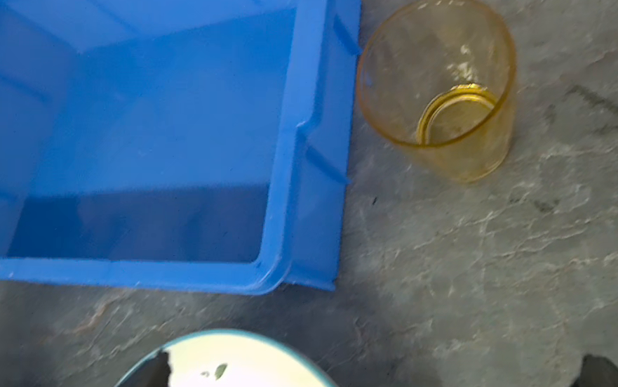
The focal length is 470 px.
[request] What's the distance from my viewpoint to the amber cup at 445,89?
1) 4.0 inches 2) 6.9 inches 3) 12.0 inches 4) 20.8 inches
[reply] 3) 12.0 inches
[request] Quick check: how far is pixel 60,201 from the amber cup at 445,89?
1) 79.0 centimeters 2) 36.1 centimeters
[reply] 2) 36.1 centimeters
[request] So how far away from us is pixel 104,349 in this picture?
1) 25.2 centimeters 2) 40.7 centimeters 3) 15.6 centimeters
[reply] 2) 40.7 centimeters
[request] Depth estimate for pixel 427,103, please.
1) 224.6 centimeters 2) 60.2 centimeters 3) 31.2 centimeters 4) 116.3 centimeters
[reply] 3) 31.2 centimeters
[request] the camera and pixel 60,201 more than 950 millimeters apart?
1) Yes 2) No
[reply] 2) No
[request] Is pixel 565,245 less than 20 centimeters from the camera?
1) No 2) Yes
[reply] 1) No
